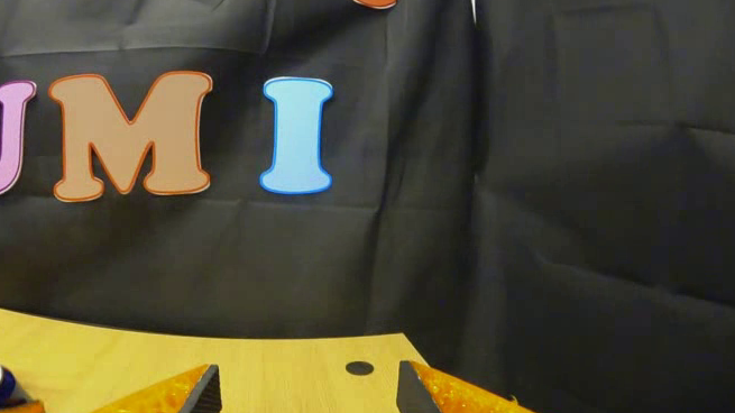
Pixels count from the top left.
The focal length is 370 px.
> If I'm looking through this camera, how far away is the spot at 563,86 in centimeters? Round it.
78
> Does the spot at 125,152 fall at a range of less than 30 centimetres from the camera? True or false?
False
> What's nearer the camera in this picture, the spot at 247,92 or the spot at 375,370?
spot at 375,370
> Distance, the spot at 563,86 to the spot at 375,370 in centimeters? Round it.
85
